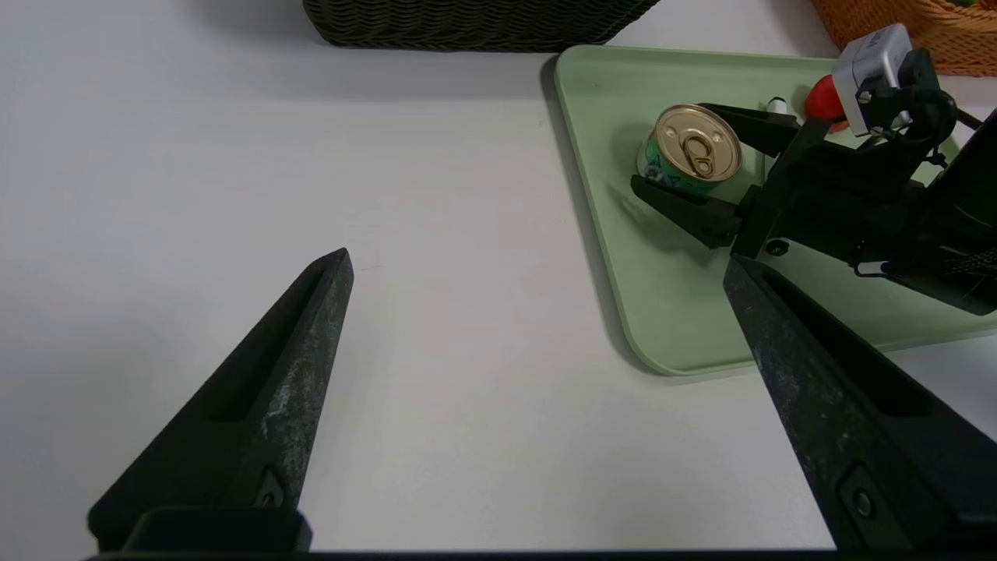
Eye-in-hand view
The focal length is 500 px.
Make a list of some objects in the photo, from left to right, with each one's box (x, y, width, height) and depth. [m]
1. green tray: [555, 46, 442, 330]; 0.329 m
2. red ball: [805, 75, 39, 46]; 0.424 m

